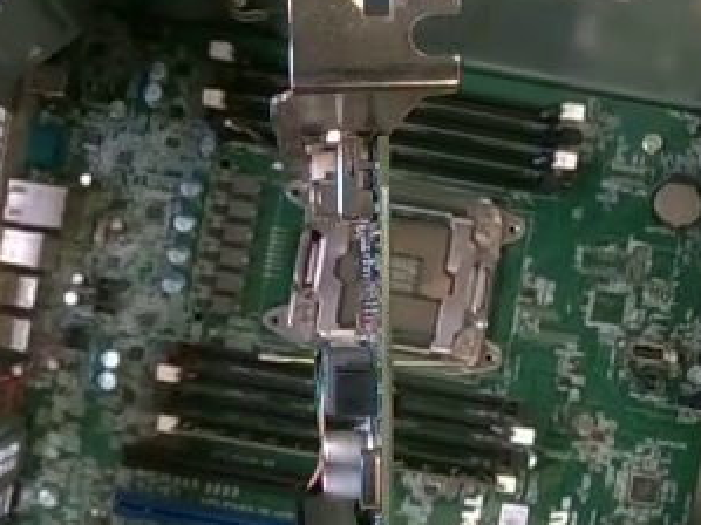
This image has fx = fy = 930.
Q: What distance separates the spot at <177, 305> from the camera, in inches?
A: The depth of the spot at <177, 305> is 15.3 in.
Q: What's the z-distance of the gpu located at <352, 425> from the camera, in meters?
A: The depth of the gpu located at <352, 425> is 0.158 m.
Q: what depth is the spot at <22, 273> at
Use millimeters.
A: The spot at <22, 273> has a depth from the camera of 372 mm.
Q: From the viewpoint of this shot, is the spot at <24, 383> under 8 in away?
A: no
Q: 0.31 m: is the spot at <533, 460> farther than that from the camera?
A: yes
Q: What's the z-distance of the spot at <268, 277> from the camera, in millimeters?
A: The camera sees the spot at <268, 277> at a depth of 392 mm.
